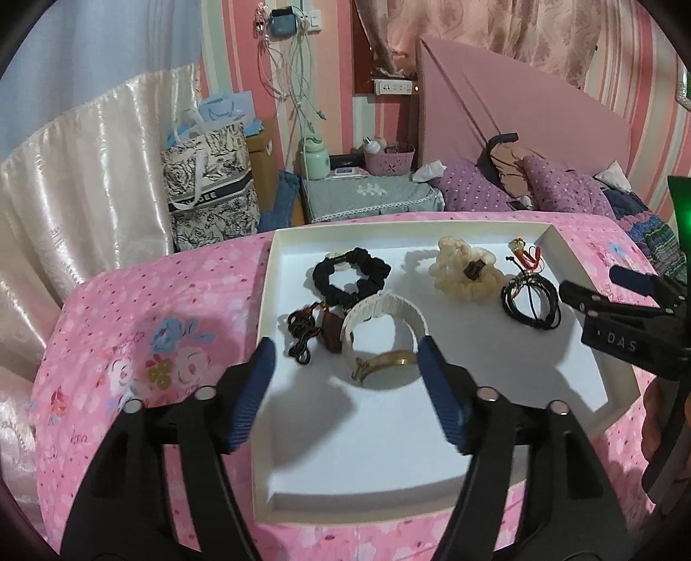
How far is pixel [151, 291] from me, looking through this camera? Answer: 23.5 cm
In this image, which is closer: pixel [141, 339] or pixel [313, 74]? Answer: Pixel [141, 339]
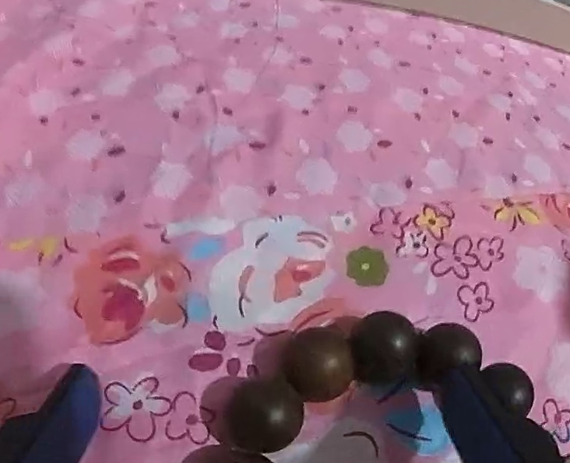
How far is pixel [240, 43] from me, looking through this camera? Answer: 21.7 cm
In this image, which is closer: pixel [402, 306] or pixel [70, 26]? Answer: Pixel [402, 306]
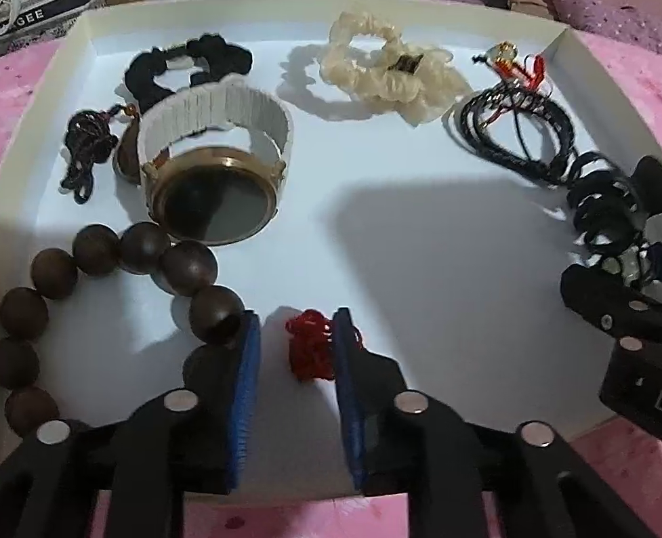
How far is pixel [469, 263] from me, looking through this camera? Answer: 16.6 cm
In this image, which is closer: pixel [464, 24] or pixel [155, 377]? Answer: Pixel [155, 377]
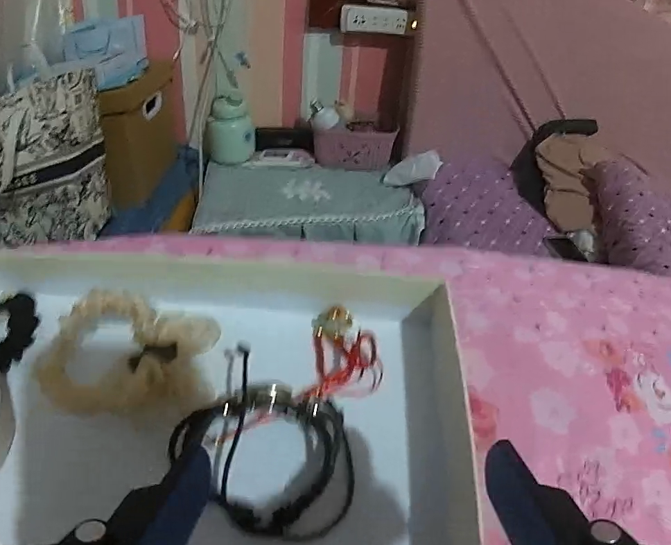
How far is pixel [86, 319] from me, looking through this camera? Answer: 17.8 cm
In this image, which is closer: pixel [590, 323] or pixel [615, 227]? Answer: Pixel [590, 323]
